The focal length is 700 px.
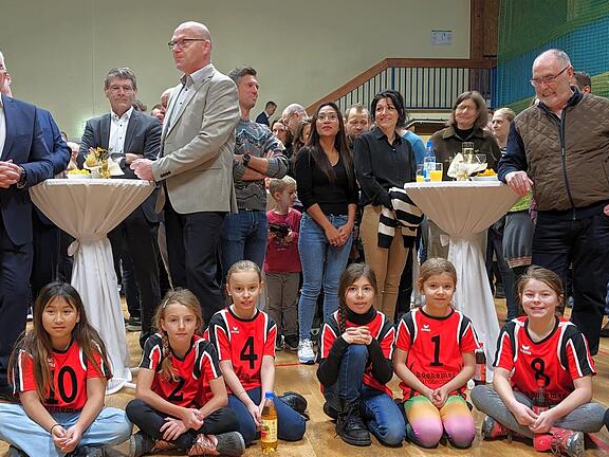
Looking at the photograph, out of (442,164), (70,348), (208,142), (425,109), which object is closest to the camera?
(70,348)

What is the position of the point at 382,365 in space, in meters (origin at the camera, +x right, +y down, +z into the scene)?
(0.30, 0.53, 2.71)

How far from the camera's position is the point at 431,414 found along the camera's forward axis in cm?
267

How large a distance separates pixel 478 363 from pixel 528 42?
960 centimetres

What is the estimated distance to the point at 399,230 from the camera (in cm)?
384

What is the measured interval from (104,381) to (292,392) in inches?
33.5

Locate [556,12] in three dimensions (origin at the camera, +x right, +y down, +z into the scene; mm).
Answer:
(3785, -3247, 10586)

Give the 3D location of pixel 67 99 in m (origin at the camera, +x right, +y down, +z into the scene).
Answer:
(-4.40, -2.38, 12.84)

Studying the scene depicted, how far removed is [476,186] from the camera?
10.6ft

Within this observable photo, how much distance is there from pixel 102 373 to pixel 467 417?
4.49ft

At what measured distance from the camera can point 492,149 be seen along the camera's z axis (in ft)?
13.3

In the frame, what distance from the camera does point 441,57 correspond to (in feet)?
44.4

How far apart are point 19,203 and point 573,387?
244cm

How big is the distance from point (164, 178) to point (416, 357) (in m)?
1.36

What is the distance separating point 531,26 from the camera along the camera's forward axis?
37.7ft

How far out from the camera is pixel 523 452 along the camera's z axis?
8.41 ft

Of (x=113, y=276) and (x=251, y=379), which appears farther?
(x=113, y=276)

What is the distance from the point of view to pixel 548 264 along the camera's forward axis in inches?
127

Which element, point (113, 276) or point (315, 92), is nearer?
point (113, 276)

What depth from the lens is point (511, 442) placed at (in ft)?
8.75

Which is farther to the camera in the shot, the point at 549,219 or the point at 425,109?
the point at 425,109

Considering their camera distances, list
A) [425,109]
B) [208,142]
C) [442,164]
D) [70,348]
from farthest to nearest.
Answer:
[425,109]
[442,164]
[208,142]
[70,348]

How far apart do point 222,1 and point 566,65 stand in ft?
35.9
